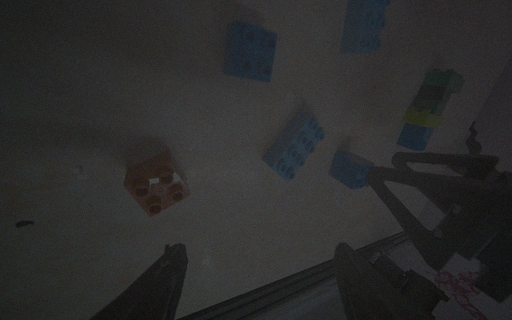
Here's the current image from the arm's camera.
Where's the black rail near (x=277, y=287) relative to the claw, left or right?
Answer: right
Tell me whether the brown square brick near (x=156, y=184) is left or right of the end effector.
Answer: left
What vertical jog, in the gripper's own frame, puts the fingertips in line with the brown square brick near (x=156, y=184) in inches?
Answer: up: 0.6
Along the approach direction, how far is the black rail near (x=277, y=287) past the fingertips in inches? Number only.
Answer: 4.3
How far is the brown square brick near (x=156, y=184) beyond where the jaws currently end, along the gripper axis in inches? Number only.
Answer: 1.5
